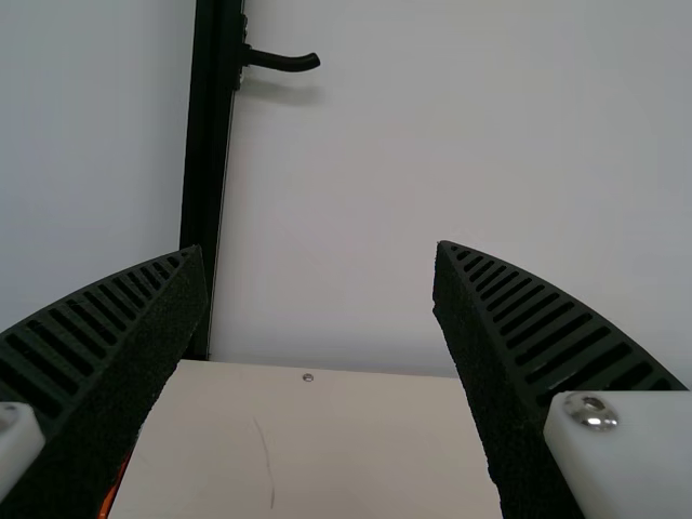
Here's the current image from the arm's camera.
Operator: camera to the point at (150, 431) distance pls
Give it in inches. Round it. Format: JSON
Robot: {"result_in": 16}
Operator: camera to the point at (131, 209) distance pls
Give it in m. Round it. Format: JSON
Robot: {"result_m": 0.53}
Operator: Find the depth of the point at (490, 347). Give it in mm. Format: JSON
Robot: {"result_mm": 91}
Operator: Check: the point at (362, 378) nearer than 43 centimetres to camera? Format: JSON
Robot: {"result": false}
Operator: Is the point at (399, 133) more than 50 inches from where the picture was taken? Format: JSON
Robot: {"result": false}
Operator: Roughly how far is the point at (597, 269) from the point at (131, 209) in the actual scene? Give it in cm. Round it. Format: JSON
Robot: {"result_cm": 67}
